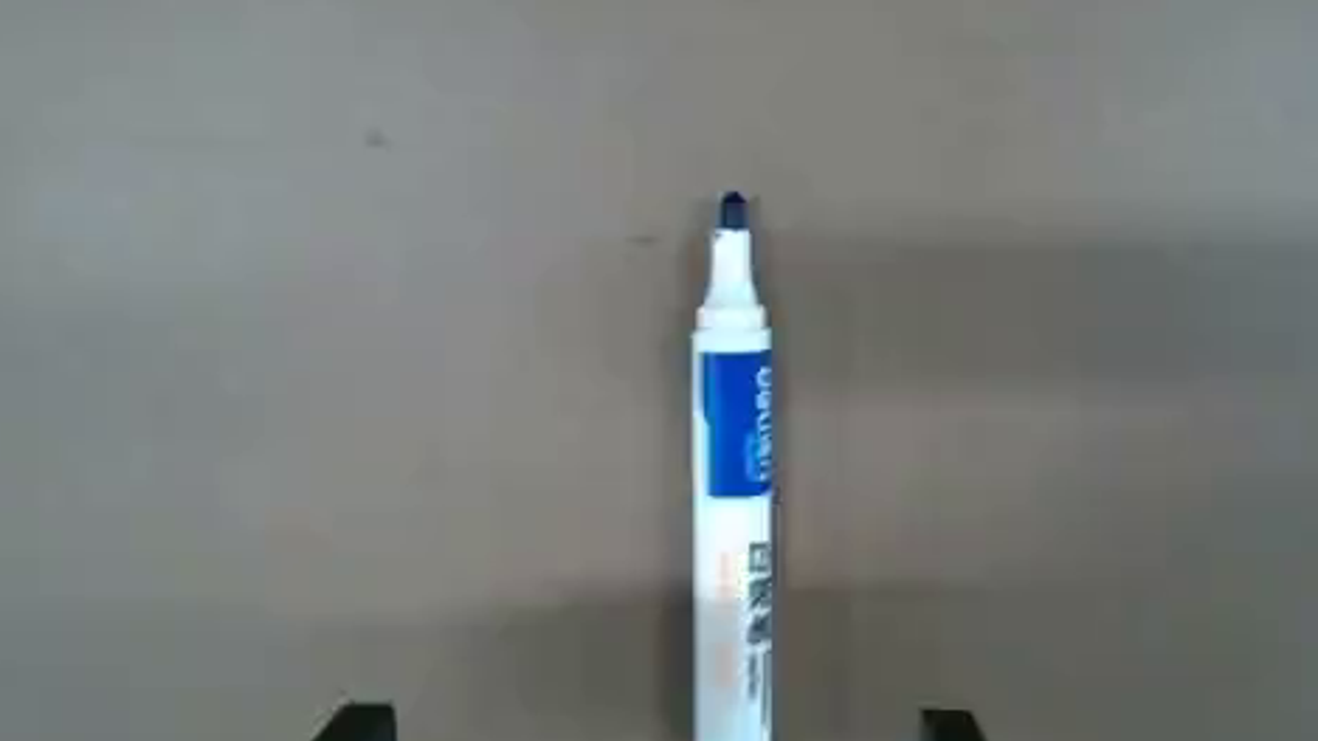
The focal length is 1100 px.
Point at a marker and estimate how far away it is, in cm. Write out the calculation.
Pixel: (730, 345)
Edges: (694, 533), (773, 533)
Size in the image = 773 − 694 = 79 px
Physical size ≈ 1.5 cm
Distance = focal length × physical size / size in the image = 1100 × 1.5 / 79 = 20.9 cm
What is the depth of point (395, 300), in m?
0.217
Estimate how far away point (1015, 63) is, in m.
0.213
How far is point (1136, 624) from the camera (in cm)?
22.6
